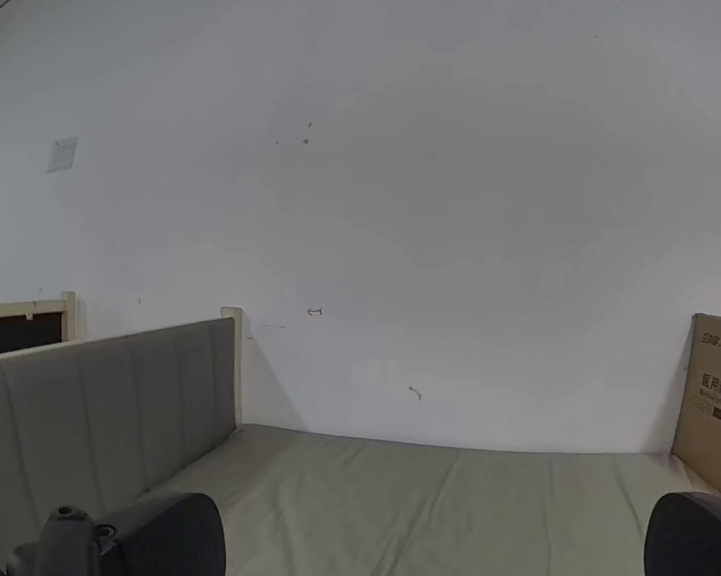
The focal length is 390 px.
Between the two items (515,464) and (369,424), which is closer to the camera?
(515,464)

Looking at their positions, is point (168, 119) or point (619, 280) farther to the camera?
point (168, 119)

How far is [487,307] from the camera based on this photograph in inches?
43.51

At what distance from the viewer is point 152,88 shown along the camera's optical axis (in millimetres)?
1361

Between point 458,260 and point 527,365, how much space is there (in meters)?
0.38

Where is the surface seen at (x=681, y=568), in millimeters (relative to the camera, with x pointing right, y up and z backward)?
(64, -59, -47)

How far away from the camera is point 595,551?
544 millimetres

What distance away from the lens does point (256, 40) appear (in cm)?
126.5

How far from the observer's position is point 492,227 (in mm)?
1099

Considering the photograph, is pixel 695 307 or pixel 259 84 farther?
pixel 259 84

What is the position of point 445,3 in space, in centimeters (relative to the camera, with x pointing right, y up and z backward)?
(24.8, 100.9, -112.0)

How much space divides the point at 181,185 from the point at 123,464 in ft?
3.20

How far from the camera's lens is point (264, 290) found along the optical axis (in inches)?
49.24

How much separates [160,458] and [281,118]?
3.513 feet

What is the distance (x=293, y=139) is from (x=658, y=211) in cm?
121.0

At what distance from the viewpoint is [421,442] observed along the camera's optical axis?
1151 millimetres

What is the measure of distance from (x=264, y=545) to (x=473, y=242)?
94.7 cm

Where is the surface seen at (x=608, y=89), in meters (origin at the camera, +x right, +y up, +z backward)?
(0.783, 0.686, -1.006)

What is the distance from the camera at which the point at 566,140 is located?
1.04 meters

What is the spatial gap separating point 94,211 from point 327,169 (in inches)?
41.17

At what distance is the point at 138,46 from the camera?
138.9cm
